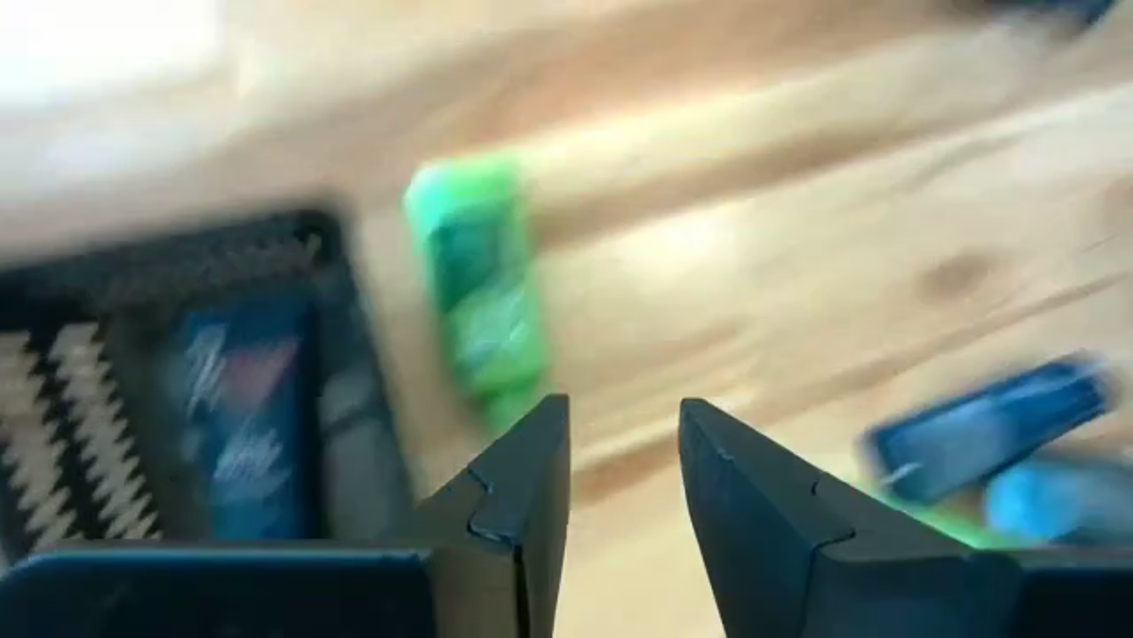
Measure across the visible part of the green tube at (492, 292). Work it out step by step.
Real size ≈ 3.8 cm
Edge pixels: (433, 306), (537, 283)
Apparent size = √((537 − 433)² + (306 − 283)²) = 107 px
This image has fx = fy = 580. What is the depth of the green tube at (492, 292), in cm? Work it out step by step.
Distance from the camera = focal length × real size / apparent size = 580 × 3.8 / 107 = 20.6 cm
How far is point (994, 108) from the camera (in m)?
0.265
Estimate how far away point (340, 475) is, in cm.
21.0
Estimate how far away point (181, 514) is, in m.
0.208
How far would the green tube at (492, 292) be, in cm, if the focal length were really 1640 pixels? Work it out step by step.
Distance from the camera = focal length × real size / apparent size = 1640 × 3.8 / 107 = 58.2 cm
